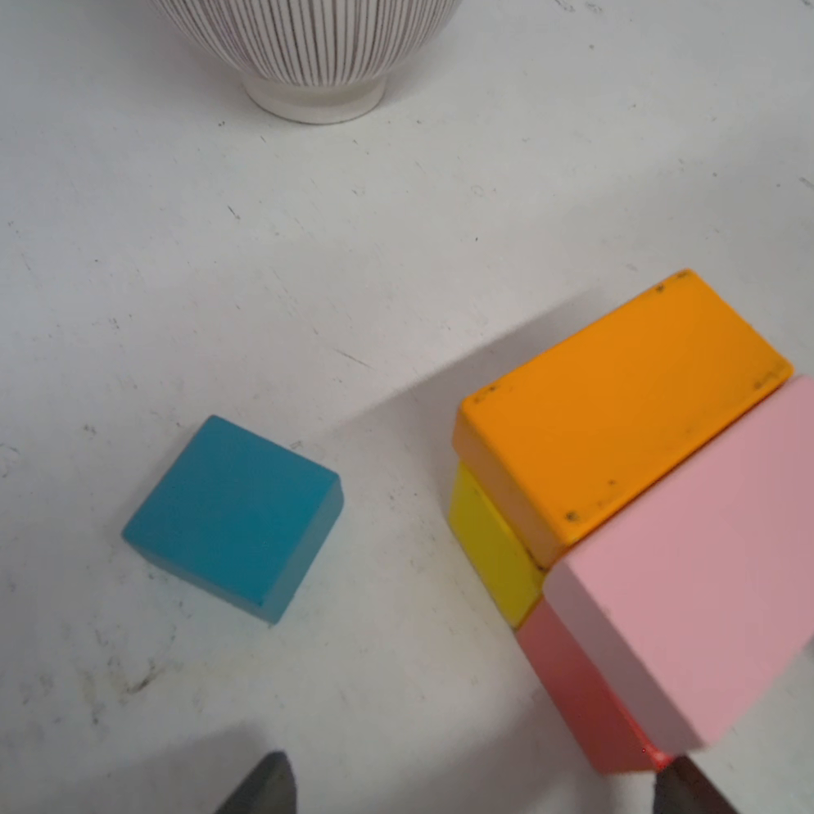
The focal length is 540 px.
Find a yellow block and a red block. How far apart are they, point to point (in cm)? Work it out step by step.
Yellow block: at (491, 549), depth ≈ 10.7 cm
Red block: at (579, 694), depth ≈ 10.0 cm
Gap across the image ≈ 2.8 cm
Depth gap = 10.7 - 10.0 = 0.7 cm
Straight-line distance = √(gap across the image² + depth gap²) = √(2.8² + 0.7²) = 2.9 cm
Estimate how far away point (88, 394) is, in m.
0.130
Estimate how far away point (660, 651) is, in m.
0.076
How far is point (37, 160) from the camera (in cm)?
16.2
